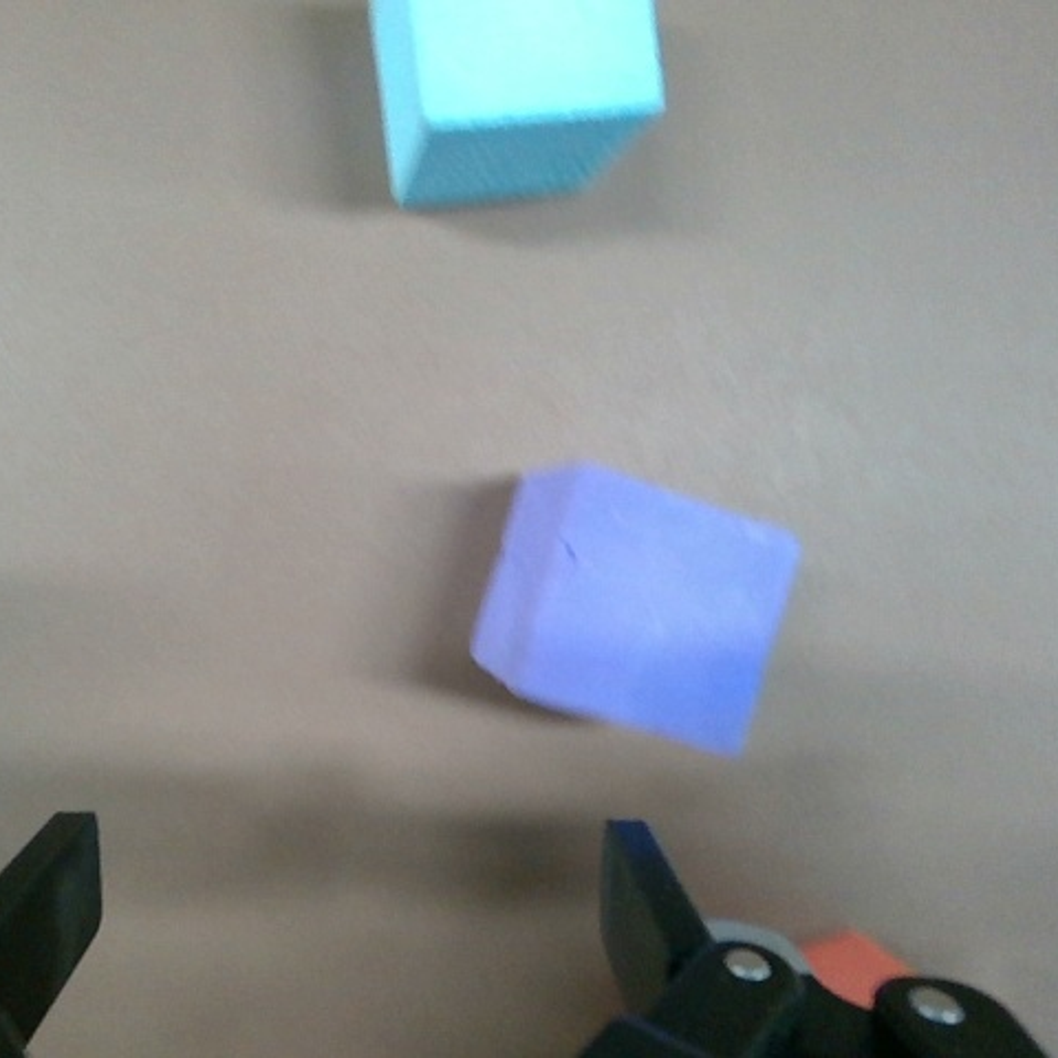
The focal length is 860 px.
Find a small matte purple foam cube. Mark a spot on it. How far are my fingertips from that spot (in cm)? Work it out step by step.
Where the fingertips would meet: pixel (352, 861), depth ~ 16.4 cm
Small matte purple foam cube: pixel (635, 596), depth ~ 20.9 cm
Ahead = object depth - fingertip depth = 20.9 - 16.4 = 4.5 cm
Right of the fingertips ~ 6.7 cm
Down from the fingertips ~ -4.8 cm
Distance = sqrt(ahead**2 + right**2 + down**2) = sqrt(4.5**2 + 6.7**2 + (-4.8)**2) = 9.4 cm
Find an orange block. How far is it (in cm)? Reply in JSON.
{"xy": [847, 959], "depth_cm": 26.7}
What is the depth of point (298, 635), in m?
0.25
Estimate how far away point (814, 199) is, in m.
0.27
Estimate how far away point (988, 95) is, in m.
0.28
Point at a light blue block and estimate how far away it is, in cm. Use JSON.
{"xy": [514, 98], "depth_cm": 20.2}
